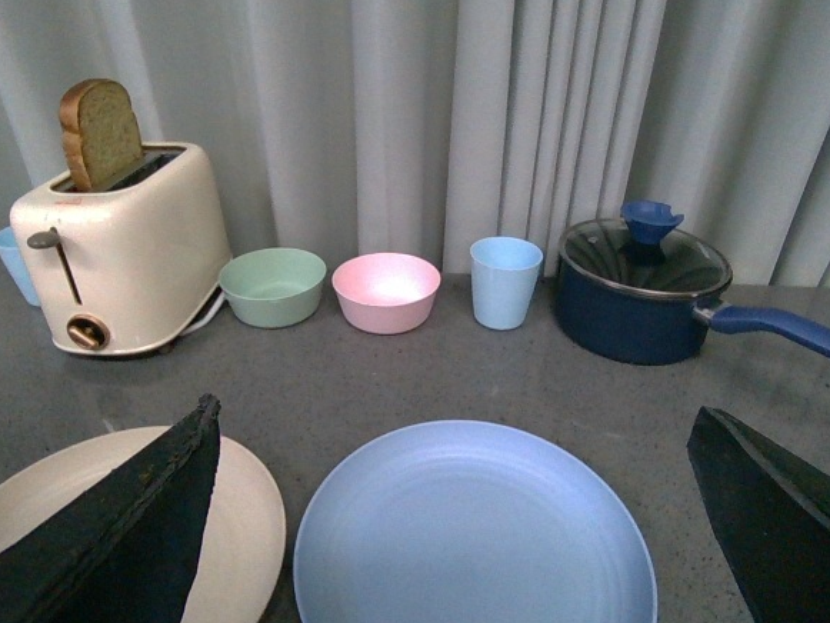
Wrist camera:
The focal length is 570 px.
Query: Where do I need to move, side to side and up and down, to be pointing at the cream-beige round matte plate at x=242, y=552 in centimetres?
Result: left 11.5 cm; down 26.4 cm
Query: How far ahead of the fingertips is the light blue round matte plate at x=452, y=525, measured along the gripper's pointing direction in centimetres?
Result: around 19.0 cm
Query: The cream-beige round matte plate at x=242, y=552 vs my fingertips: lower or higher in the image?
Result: lower
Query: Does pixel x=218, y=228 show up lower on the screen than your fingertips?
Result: no
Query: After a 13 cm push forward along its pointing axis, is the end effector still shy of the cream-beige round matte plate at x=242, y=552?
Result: yes
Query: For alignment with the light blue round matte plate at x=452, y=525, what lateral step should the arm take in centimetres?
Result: right 2.6 cm
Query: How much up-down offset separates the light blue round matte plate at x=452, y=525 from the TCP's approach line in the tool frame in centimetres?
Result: down 27.2 cm
